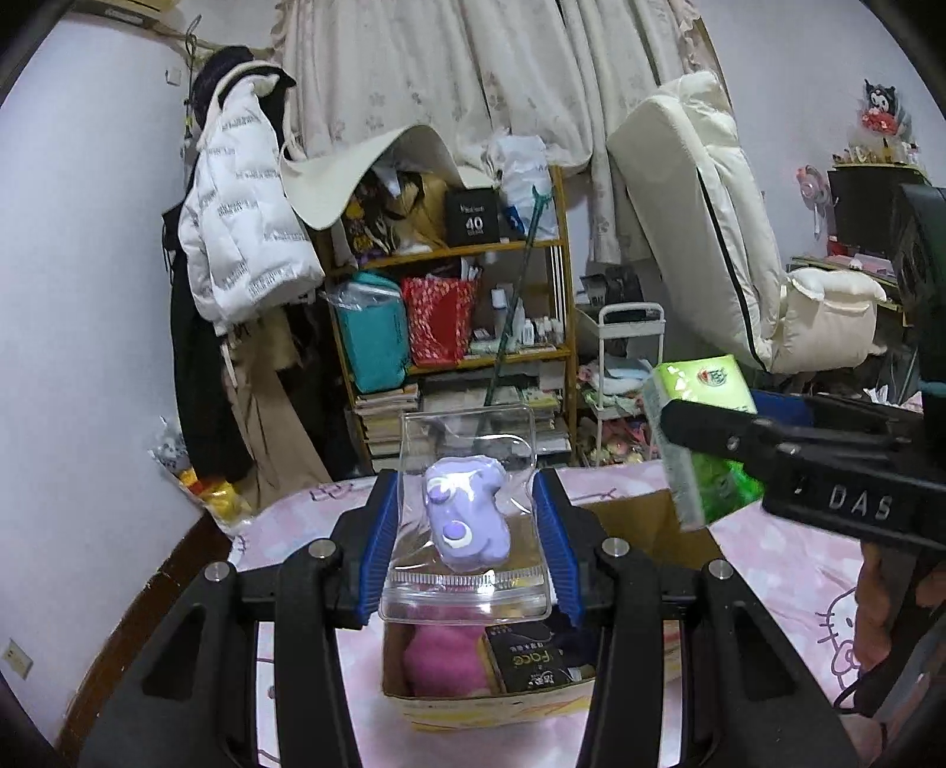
To drag the tissue pack away from the centre of the photo, which way should it be pulled, left or right?
1) right
2) left
Answer:
1) right
Reading the objects left to right like words in a sentence, does the purple plush toy come after or before the tissue pack?
1) before
2) after
Answer:
1) before
Of the pink plush and the purple plush toy, is the pink plush the one that isn't nearer the camera?
1) no
2) yes
Answer:
2) yes
